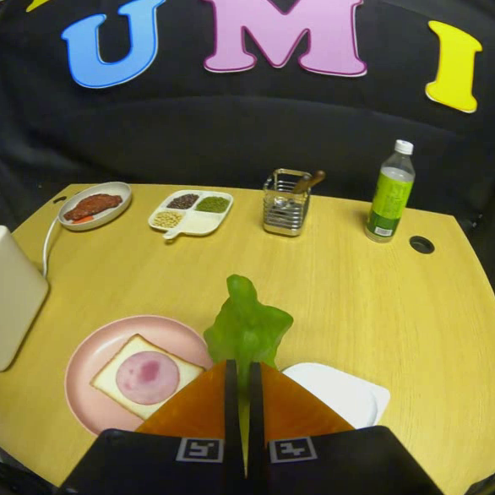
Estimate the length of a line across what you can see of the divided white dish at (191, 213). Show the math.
Real size ≈ 17.1 cm
Edge pixels: (149, 218), (229, 208)
Size in pixels = √((229 - 149)² + (218 - 208)²) = 81 px
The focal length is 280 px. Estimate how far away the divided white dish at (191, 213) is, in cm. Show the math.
Depth = focal length · real size / size in pixels = 280 · 17.1 / 81 = 59.1 cm
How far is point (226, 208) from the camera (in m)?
0.566
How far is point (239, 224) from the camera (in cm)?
53.9
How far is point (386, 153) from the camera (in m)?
0.567
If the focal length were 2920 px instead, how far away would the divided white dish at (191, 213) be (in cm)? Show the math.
Depth = focal length · real size / size in pixels = 2920 · 17.1 / 81 = 616.4 cm
